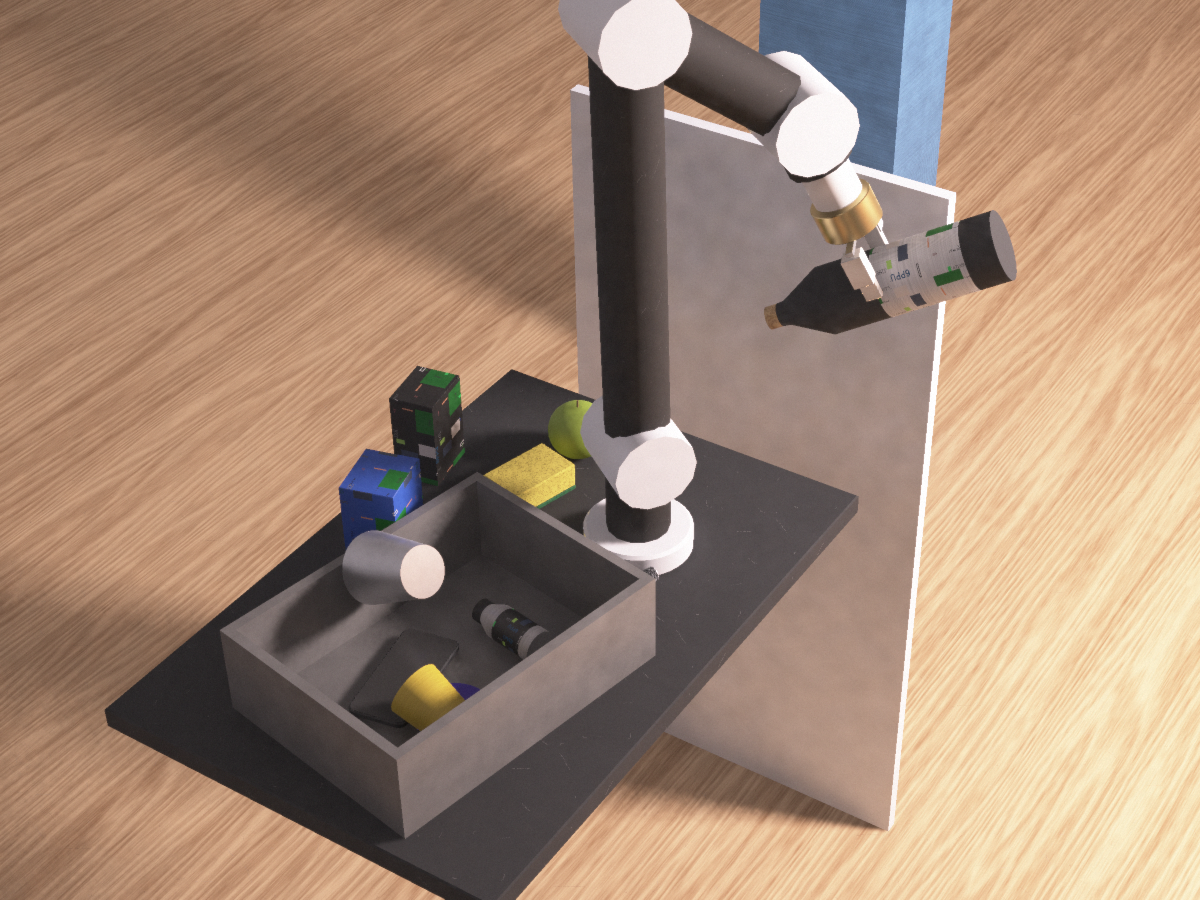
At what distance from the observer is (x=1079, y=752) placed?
3443mm

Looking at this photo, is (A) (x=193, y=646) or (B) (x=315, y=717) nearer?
(B) (x=315, y=717)

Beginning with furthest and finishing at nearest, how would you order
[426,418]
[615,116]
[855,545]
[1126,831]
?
[1126,831] > [855,545] > [426,418] > [615,116]

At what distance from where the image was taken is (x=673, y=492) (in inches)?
99.87

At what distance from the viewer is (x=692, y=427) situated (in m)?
3.08

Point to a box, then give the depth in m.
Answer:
[428,422], 2.686 m

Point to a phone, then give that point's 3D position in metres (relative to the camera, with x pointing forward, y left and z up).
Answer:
(397, 671), at (2.438, 0.238, -0.260)

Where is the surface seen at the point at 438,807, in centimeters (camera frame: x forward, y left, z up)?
(227.0, 17.7, -39.1)

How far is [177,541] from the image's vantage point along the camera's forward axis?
3926 millimetres

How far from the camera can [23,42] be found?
18.591ft

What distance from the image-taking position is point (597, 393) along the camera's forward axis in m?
3.16

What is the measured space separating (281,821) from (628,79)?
63.89 inches

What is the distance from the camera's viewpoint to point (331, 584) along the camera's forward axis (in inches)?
95.87

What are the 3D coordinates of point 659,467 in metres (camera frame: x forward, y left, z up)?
(2.505, -0.072, -0.021)

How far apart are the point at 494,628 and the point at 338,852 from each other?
973mm

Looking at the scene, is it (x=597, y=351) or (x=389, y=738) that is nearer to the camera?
(x=389, y=738)

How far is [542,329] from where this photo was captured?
14.723 ft

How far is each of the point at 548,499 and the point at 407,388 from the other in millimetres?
234

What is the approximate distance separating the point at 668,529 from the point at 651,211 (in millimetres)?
474
